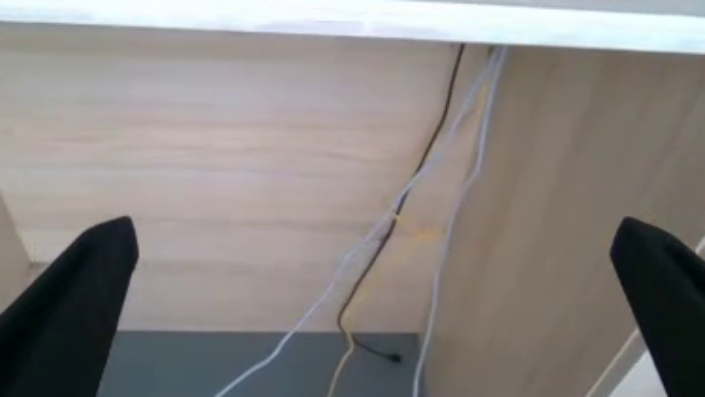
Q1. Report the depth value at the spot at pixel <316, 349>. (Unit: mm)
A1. roughly 1252 mm

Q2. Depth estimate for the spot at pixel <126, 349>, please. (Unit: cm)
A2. roughly 123.4 cm

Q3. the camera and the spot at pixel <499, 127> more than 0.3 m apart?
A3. yep

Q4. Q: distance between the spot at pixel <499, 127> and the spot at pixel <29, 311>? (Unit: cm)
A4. roughly 81.9 cm

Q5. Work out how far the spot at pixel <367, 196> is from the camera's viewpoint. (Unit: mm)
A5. roughly 1044 mm

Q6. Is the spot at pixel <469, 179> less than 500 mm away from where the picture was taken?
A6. nope

